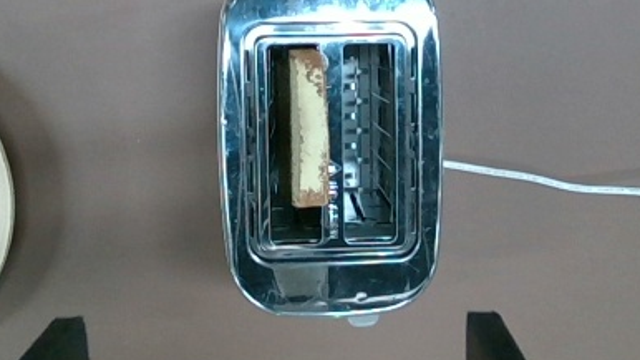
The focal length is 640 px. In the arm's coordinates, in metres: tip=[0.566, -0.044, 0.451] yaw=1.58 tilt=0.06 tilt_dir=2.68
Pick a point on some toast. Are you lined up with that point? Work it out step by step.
Toast: pixel (310, 125)
Where the gripper would land: (291, 149)
Offset right in the picture ≈ 0.014 m
Offset up in the picture ≈ 0.018 m
Picture right, in the arm's axes = (cos(yaw), sin(yaw)) = (cos(1.58), sin(1.58)) = (-0.009, 1.000)
Picture up, in the arm's axes = (-sin(yaw), cos(yaw)) = (-1.000, -0.009)
Move = offset right × picture right + offset up × picture up = 0.014 × (-0.009, 1.000) + 0.018 × (-1.000, -0.009) = (-0.018, 0.014) m
Target = tip + move = (0.566, -0.044) + (-0.018, 0.014) = (0.548, -0.030) m
Distance to move = √((-0.018)² + 0.014²) = 0.023 m
Lined up (within 0.02 m)? 0.023 ≥ 0.02, so no
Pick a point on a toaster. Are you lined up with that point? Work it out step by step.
Toaster: pixel (329, 279)
Where the gripper would land: (291, 149)
Offset right in the picture ≈ 0.024 m
Offset up in the picture ≈ -0.091 m
Picture right, in the arm's axes = (cos(yaw), sin(yaw)) = (cos(1.58), sin(1.58)) = (-0.009, 1.000)
Picture up, in the arm's axes = (-sin(yaw), cos(yaw)) = (-1.000, -0.009)
Move = offset right × picture right + offset up × picture up = 0.024 × (-0.009, 1.000) + (-0.091) × (-1.000, -0.009) = (0.091, 0.025) m
Target = tip + move = (0.566, -0.044) + (0.091, 0.025) = (0.657, -0.019) m
Distance to move = √(0.091² + 0.025²) = 0.094 m
Lined up (within 0.02 m)? 0.094 ≥ 0.02, so no
